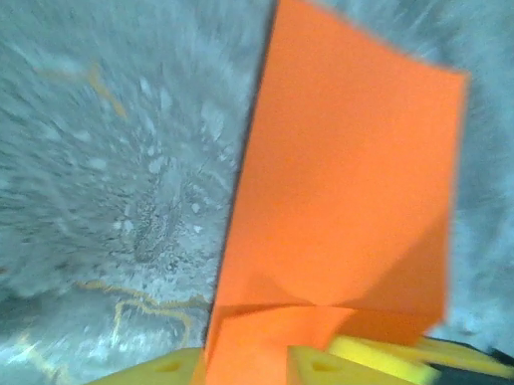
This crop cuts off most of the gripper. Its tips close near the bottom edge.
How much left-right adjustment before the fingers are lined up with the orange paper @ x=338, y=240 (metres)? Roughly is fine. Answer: I'd say 0.04 metres to the right.
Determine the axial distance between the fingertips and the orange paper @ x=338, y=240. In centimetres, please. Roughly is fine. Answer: Looks like 7 centimetres.
